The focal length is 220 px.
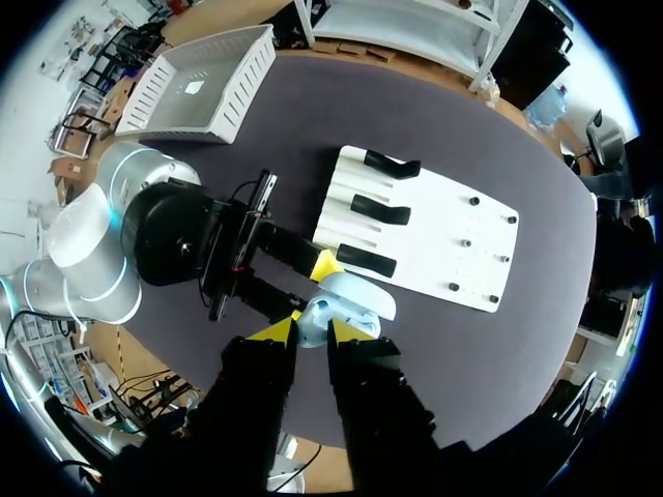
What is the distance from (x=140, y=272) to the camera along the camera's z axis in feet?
0.328

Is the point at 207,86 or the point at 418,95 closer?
the point at 418,95

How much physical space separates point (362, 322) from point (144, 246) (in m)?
0.139

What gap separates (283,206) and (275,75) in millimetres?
256

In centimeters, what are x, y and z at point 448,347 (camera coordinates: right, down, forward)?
(19.0, 15.6, 25.3)

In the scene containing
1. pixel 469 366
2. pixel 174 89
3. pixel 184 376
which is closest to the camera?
pixel 469 366

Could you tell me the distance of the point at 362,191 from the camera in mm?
271

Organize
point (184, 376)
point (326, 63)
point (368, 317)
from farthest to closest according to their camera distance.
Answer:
1. point (184, 376)
2. point (326, 63)
3. point (368, 317)

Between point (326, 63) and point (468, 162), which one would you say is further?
point (326, 63)

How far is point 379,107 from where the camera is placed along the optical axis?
278 mm

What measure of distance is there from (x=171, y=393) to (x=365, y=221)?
1337mm

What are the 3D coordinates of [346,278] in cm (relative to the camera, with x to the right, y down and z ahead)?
(1.5, 2.0, 11.7)

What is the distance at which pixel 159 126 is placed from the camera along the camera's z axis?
0.346 meters

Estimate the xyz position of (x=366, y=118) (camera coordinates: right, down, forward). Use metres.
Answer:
(0.070, -0.181, 0.281)

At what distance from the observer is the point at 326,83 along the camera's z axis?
29.2cm

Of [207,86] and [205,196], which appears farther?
[207,86]

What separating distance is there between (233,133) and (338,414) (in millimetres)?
490

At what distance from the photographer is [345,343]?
3.22 inches

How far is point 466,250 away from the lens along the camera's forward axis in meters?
0.248

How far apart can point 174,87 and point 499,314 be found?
2.658ft

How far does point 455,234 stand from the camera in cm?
25.1

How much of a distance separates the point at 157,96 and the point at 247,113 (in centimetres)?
32.2

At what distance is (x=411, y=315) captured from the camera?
0.868 ft
